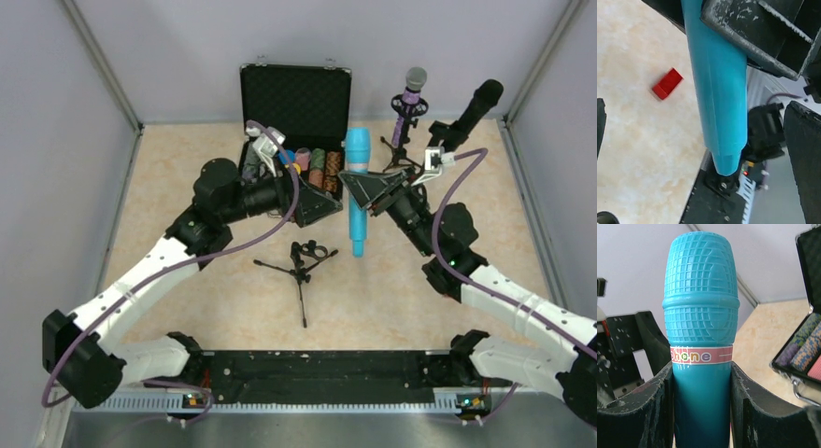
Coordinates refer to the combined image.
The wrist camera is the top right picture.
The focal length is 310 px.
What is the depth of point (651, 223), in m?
0.45
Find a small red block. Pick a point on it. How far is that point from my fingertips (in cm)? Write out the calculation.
Where the fingertips would meet: at (691, 108), depth ≈ 14.9 cm
Small red block: at (668, 84), depth ≈ 58.1 cm
Ahead = object depth − fingertip depth = 58.1 − 14.9 = 43.2 cm
Right of the fingertips ≈ -4.4 cm
Down from the fingertips ≈ 1.1 cm
Distance = √(ahead² + right² + down²) = √(43.2² + (-4.4)² + 1.1²) = 43.4 cm
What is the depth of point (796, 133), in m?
0.13
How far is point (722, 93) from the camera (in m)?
0.17
